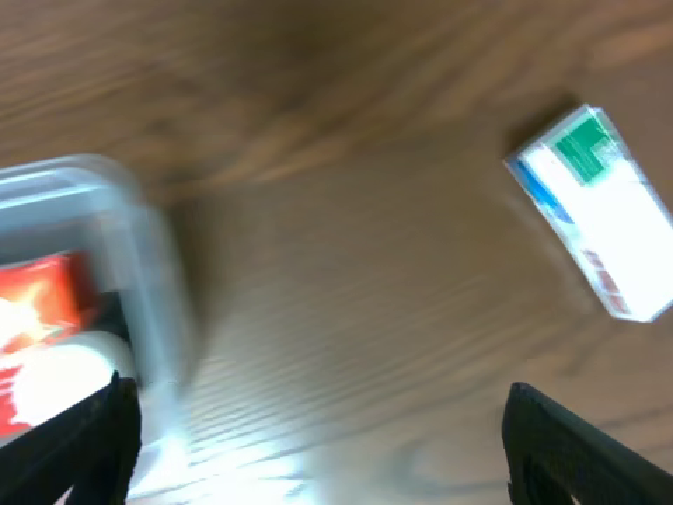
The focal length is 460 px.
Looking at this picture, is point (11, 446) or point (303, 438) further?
point (303, 438)

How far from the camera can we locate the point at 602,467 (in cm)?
6.4

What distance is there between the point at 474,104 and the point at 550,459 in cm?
24.6

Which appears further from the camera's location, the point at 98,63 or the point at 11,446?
the point at 98,63

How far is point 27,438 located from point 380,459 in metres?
0.248

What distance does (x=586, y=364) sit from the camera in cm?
29.4

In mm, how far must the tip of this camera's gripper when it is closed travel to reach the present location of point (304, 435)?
197

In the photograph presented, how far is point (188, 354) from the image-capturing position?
0.266 m

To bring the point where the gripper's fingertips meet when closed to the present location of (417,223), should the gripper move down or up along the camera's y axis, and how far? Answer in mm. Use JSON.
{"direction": "up", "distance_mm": 52}

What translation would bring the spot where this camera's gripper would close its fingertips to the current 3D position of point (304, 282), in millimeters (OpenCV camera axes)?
(-16, -16, 179)

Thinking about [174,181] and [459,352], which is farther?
[459,352]

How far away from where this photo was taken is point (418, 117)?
11.01 inches

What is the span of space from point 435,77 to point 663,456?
0.285m

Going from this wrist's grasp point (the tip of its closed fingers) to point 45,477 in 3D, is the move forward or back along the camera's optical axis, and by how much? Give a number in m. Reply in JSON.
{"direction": "back", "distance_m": 0.032}

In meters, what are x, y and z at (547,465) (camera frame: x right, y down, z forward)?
(0.036, 0.036, 0.079)

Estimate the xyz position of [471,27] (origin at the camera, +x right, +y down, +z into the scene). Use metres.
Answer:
(0.084, -0.139, 0.282)

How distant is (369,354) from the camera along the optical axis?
27.9 centimetres

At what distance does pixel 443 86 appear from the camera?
0.281 m

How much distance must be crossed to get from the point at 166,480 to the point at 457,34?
323 millimetres

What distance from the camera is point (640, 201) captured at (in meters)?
0.263

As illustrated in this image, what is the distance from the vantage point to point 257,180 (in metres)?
0.270

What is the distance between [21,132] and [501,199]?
0.288 metres

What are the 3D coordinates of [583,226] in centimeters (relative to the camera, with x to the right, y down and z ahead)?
(13.9, -1.5, 26.0)

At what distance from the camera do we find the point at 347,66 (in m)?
0.274

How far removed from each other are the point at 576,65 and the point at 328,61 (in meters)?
0.158
